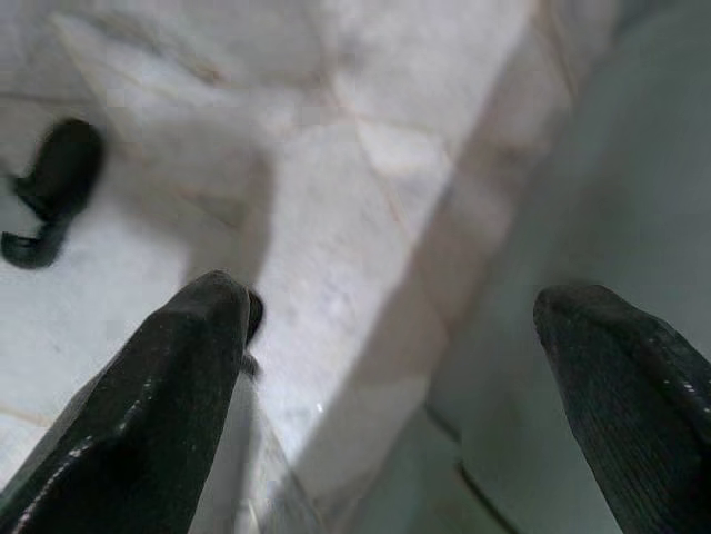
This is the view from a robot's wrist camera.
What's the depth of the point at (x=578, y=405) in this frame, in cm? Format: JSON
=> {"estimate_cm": 9.1}
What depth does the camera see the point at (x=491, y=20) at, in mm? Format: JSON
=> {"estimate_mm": 677}
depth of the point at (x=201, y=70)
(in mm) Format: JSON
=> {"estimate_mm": 607}
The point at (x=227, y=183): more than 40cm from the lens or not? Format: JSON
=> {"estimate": true}
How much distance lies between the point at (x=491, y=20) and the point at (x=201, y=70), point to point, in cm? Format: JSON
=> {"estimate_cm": 42.6}
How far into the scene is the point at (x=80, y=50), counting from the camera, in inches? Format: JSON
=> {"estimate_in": 23.1}
